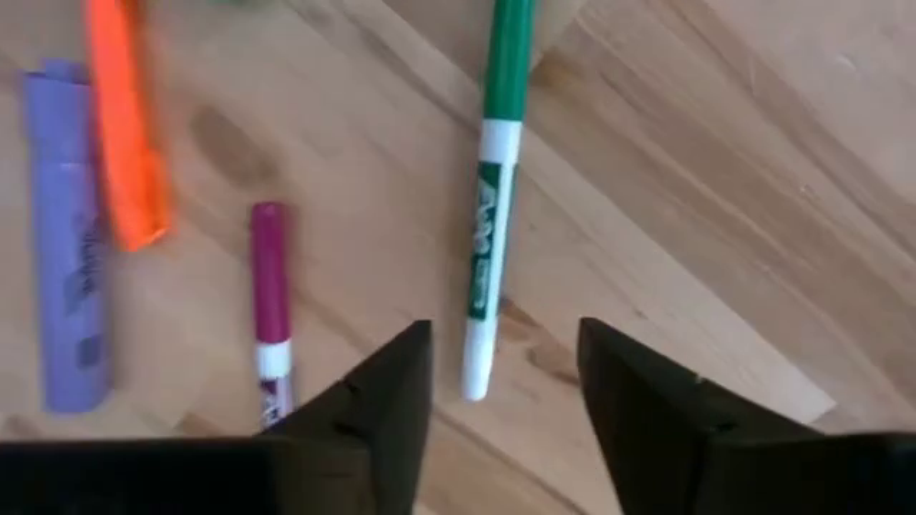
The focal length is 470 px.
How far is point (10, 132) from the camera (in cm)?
15.4
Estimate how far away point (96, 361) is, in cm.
16.5
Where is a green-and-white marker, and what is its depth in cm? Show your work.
Location: (487, 258)
Opposite edges: (479, 198), (513, 202)
Span in the image = √((513 − 479)² + (202 − 198)²) = 34 px
Physical span ≈ 1.1 cm
Distance = focal length × physical span / span in the image = 470 × 1.1 / 34 = 15.2 cm
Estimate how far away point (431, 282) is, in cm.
15.3
